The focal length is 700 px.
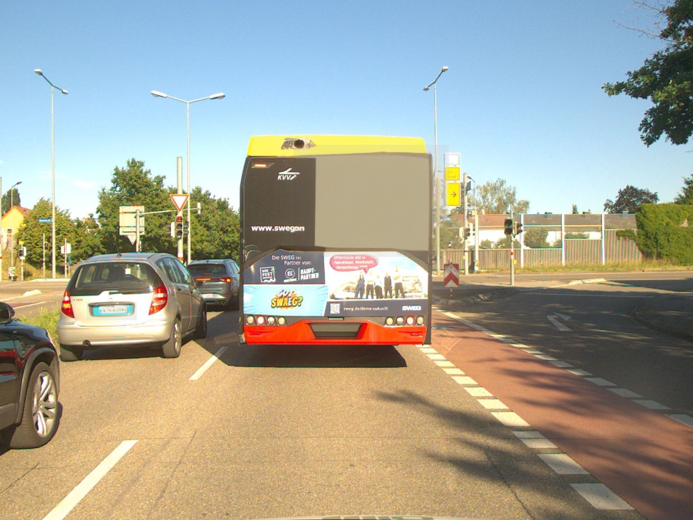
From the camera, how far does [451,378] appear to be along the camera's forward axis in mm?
8846

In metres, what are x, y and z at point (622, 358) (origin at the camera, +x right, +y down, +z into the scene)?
(4.29, 1.46, 10.93)

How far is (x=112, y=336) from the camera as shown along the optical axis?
33.6 ft

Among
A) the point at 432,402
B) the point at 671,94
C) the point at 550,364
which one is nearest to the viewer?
the point at 432,402

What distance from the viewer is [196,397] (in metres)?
7.64

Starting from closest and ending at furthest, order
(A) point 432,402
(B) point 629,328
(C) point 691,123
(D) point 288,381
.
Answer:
(A) point 432,402
(D) point 288,381
(C) point 691,123
(B) point 629,328

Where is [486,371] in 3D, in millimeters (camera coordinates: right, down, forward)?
(1890, 1440, 9481)

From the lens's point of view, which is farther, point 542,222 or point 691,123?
point 542,222

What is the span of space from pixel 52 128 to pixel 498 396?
4292 cm

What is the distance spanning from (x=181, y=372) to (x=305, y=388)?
6.74 ft

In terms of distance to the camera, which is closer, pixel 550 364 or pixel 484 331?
pixel 550 364

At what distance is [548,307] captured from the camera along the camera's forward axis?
21.0 metres

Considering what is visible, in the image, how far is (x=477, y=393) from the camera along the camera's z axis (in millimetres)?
7947

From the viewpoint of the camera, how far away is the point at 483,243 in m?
65.9

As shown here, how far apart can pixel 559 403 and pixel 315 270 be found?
3.35 metres

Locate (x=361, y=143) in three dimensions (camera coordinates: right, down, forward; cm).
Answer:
(20, -145, 910)

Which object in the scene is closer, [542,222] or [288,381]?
[288,381]

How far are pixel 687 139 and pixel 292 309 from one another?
9497mm

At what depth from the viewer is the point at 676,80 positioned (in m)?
12.7

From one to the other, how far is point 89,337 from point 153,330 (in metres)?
0.94

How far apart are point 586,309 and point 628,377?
11.7 meters

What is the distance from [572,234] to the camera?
65938 millimetres

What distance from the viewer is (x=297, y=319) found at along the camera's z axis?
9.05 m
